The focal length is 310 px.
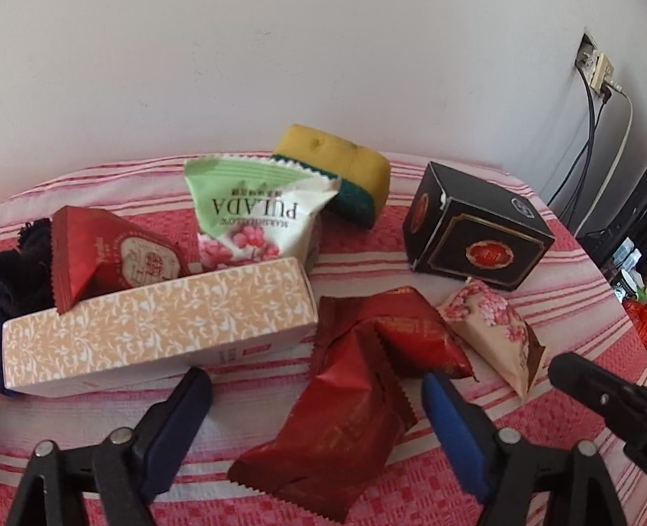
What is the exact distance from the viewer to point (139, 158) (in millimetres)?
220

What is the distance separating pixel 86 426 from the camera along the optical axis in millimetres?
84

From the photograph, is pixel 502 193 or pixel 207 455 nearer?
pixel 207 455

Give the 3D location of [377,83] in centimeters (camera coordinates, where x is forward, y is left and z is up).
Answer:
(25.4, -5.2, 17.4)

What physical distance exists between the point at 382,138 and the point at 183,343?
0.968 feet

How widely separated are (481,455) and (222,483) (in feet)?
0.294

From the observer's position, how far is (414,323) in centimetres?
11.6

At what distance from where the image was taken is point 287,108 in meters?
0.245

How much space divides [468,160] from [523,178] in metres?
0.178

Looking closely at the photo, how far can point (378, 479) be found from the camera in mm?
98

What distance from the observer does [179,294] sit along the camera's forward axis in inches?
3.67

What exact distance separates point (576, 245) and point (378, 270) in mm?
312

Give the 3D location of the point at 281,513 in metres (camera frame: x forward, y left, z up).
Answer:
(0.082, 0.015, -0.090)

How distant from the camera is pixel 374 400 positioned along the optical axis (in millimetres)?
89

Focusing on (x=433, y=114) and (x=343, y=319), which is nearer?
(x=343, y=319)

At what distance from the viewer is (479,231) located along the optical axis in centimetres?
15.9

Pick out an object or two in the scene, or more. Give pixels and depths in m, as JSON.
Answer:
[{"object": "red triangular packet", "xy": [106, 256], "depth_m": 0.094}, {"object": "yellow-green sponge", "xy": [340, 166], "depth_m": 0.157}, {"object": "green Pulada packet", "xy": [255, 216], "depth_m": 0.106}, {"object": "long beige patterned box", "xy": [156, 330], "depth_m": 0.082}, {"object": "black gift box", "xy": [474, 241], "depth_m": 0.164}, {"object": "dark red snack packet", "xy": [345, 430], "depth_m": 0.077}]

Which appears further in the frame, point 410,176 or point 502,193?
point 410,176
